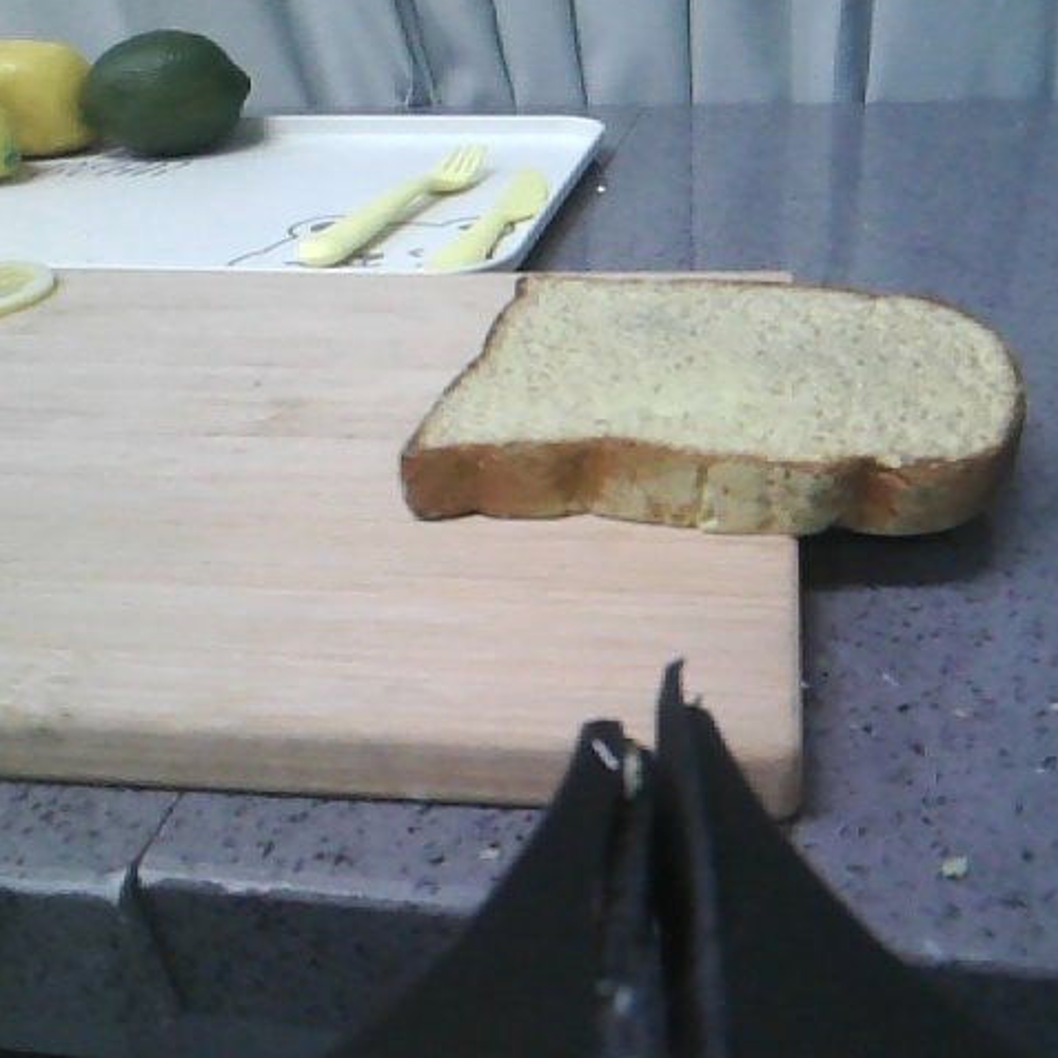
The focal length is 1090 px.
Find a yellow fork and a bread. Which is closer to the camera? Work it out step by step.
Yellow fork: pixel (322, 249), depth ≈ 45.6 cm
Bread: pixel (713, 404), depth ≈ 26.2 cm
Depths: 26.2 < 45.6
Closer to the camera: bread
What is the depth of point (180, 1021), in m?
0.203
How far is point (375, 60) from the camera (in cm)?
75.4
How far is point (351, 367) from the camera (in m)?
0.335
